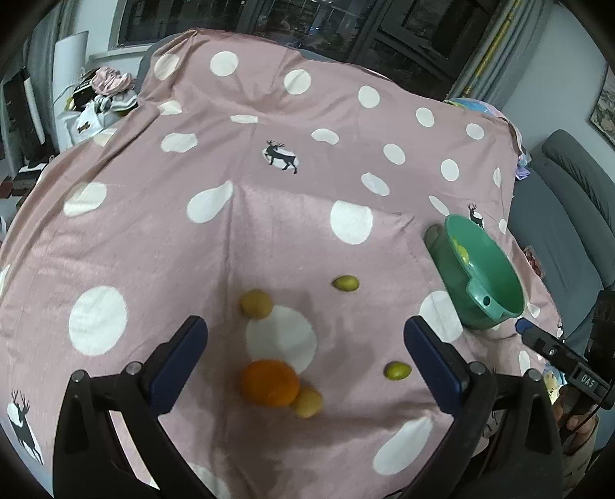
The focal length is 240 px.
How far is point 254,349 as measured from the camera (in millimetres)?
189

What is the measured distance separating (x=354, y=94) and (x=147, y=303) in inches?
25.42

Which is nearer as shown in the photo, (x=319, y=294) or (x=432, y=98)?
(x=319, y=294)

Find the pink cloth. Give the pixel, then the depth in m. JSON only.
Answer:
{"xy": [268, 215], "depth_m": 0.280}

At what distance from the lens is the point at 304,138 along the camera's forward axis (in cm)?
50.0

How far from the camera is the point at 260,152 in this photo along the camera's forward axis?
39.0 cm

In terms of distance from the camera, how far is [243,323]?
198 mm

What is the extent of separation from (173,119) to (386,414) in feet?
1.907

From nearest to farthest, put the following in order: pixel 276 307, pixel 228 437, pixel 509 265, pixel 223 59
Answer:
pixel 228 437
pixel 276 307
pixel 509 265
pixel 223 59

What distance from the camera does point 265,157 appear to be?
0.382 meters

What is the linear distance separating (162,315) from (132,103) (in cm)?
56.4

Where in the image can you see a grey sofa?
(568, 215)

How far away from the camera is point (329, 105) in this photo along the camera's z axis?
52.7cm

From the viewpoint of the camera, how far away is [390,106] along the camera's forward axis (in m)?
0.562

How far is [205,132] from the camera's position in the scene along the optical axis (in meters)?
0.376

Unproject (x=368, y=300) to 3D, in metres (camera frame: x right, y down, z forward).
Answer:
(0.070, 0.058, 0.267)

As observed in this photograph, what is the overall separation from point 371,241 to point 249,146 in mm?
273

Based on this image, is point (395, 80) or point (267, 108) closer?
point (267, 108)

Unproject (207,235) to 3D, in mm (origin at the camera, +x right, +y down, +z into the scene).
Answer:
(-104, -16, 228)
